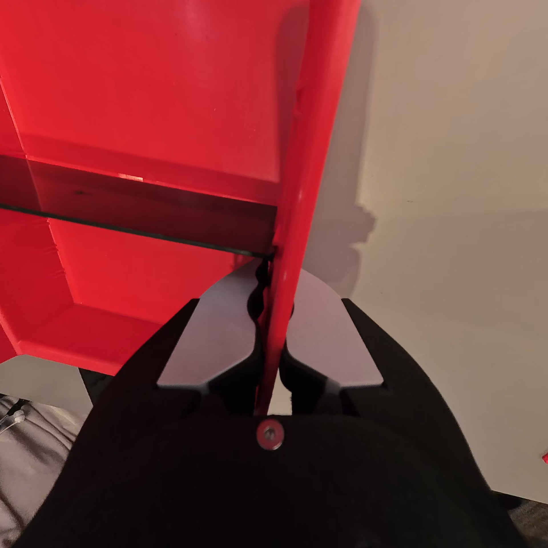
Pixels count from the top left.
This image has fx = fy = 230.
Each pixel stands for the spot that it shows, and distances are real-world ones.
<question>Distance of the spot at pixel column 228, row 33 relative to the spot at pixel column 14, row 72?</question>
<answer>About 13.2 cm.</answer>
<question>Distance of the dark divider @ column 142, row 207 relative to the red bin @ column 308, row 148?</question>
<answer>About 10.1 cm.</answer>
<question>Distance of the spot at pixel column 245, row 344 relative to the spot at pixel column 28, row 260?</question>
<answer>About 21.0 cm.</answer>
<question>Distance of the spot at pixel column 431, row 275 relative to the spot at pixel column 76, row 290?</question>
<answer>About 29.5 cm.</answer>
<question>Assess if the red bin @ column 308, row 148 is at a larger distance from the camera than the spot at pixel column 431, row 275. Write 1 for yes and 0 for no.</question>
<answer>0</answer>
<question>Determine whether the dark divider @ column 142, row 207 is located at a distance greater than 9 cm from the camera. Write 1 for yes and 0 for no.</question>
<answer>1</answer>
